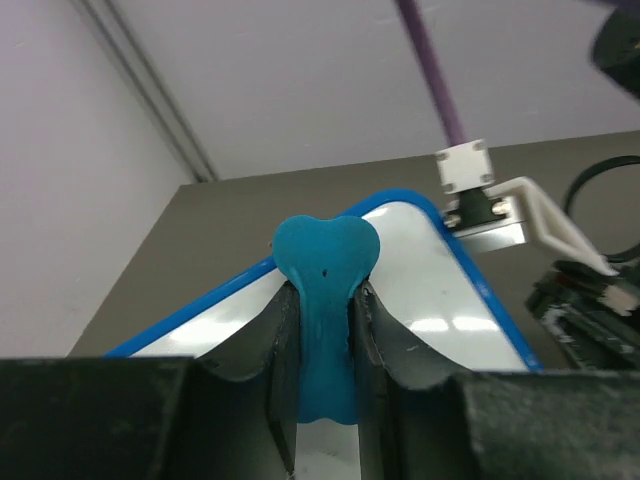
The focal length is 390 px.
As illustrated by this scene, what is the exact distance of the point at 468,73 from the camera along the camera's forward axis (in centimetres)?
40.5

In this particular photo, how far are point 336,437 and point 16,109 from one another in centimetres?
40.3

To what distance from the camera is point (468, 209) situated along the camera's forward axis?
0.537 ft

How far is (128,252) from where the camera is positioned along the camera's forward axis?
463mm

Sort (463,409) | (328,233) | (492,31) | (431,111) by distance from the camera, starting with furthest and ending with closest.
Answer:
1. (431,111)
2. (492,31)
3. (328,233)
4. (463,409)

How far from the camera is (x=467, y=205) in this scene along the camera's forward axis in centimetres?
16.3

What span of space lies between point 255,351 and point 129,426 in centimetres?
4.9

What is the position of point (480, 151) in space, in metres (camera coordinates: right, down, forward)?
(0.062, -0.036, 0.155)

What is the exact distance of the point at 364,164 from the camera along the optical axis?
1.519ft

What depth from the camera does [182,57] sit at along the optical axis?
45.2 centimetres

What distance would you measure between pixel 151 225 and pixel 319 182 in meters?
0.224

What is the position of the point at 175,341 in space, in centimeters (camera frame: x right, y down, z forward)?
(-6.0, 4.1, 15.7)

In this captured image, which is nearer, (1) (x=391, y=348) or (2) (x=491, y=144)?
(1) (x=391, y=348)

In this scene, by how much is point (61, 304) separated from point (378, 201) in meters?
0.363

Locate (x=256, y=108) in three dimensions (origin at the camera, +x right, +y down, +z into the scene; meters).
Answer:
(-0.086, -0.165, 0.487)

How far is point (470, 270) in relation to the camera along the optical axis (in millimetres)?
165

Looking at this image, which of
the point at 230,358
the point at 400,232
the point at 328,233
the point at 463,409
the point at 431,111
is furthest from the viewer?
the point at 431,111

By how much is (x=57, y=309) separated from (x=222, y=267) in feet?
0.535

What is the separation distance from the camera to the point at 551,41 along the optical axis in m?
0.369

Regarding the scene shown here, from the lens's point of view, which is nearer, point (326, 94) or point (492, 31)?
point (492, 31)

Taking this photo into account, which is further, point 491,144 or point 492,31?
point 491,144

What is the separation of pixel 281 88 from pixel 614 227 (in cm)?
36.2

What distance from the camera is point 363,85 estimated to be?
43.8 centimetres
